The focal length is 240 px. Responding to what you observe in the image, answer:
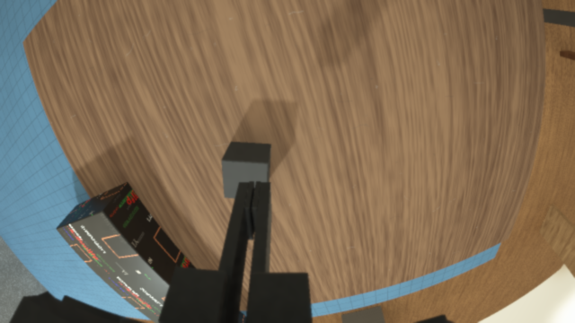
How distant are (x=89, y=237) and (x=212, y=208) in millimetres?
110

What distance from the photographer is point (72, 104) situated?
130 mm

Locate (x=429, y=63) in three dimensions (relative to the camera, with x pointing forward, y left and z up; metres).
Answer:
(0.120, -0.084, 0.059)

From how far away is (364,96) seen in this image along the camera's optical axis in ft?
0.43

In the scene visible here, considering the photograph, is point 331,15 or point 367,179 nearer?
point 331,15

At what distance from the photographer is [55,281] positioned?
28.9cm

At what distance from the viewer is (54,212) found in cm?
18.8

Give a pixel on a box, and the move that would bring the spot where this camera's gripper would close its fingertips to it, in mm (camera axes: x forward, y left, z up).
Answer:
(125, 248), offset (43, 107, -49)

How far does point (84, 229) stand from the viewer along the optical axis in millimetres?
139

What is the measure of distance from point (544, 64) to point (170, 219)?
1.120ft

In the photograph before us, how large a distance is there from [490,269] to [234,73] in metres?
2.96

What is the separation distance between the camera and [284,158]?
0.15 meters

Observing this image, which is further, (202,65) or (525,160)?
(525,160)

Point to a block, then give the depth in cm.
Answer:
(244, 165), 12.5 cm

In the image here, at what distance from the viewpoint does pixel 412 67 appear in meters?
0.12

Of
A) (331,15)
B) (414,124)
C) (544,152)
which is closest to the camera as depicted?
(331,15)

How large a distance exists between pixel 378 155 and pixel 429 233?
0.342 ft

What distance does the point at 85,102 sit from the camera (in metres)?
0.13

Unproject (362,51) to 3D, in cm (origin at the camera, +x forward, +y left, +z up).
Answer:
(12.0, -4.1, 6.0)
